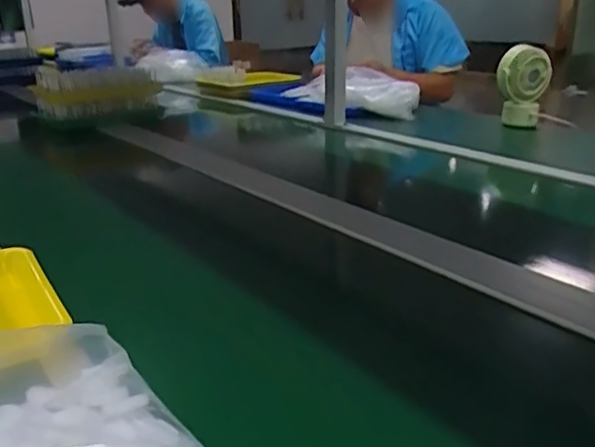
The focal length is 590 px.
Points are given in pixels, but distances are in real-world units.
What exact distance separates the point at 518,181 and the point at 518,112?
7.35 inches

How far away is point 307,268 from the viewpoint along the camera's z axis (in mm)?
1496

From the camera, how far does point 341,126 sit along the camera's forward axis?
4.949 ft

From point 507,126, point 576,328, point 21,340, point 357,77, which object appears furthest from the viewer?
point 357,77

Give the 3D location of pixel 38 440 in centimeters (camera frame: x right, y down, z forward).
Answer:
(-16.7, 14.1, 38.2)

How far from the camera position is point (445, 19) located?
1958mm

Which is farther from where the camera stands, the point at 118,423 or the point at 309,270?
the point at 309,270

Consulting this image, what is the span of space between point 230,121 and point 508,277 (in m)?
1.543

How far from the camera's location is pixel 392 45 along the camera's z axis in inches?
76.42

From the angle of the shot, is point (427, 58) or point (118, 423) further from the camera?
point (427, 58)

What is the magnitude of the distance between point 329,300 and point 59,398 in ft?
3.750

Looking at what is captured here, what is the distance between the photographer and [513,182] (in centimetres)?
155.2

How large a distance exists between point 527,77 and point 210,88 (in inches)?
41.27

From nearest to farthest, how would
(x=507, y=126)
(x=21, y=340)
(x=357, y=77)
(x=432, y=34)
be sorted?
(x=21, y=340) → (x=507, y=126) → (x=357, y=77) → (x=432, y=34)

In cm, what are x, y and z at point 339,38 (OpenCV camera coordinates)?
(9.5, -41.9, 134.3)

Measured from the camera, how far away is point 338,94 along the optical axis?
145.0cm

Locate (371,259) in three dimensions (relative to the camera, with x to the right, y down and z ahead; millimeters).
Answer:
(186, 91, 1492)

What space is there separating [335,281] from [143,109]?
2.306 ft

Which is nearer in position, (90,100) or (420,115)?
(90,100)

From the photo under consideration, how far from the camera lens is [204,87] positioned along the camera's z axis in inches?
79.57

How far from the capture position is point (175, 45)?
85.26 inches

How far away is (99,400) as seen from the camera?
0.462m

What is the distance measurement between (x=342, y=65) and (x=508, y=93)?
0.411m
